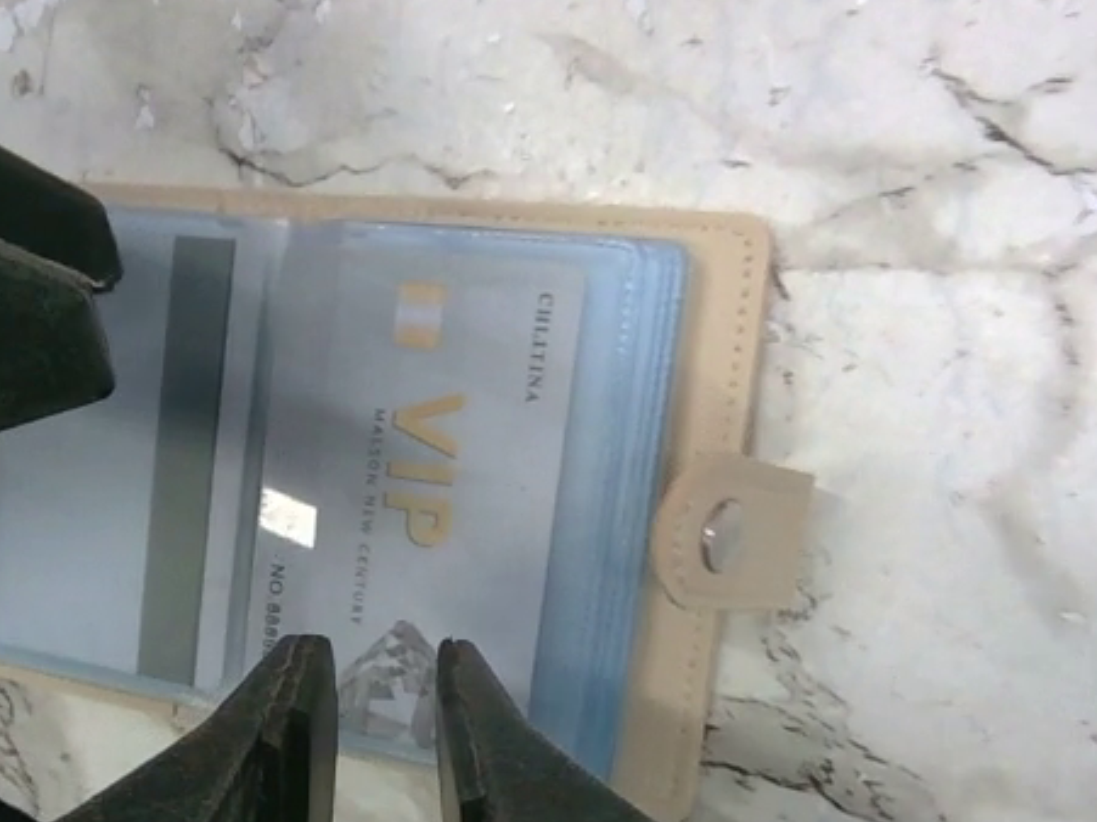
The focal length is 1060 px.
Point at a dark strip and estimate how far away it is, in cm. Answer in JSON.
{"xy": [203, 256], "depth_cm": 19.7}
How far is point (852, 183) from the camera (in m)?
0.17
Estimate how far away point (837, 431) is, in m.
0.17
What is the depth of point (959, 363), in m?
0.17
